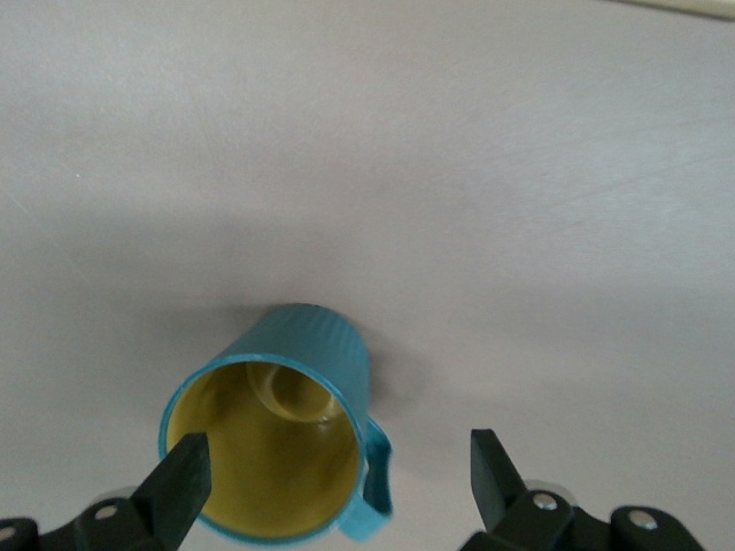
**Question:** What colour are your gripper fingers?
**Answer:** Black

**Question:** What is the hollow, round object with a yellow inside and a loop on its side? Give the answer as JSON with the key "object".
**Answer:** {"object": "mug"}

**Question:** Distance, the teal cup at (281, 443) to the spot at (330, 366)? Don't use digits.
**Answer:** three inches

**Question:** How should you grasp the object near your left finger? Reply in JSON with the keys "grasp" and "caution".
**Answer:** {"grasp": "Put one finger inside the rim and one outside, then close on the wall, or grip the handle", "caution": "Close gently and avoid knocking it over or pushing it away as you approach"}

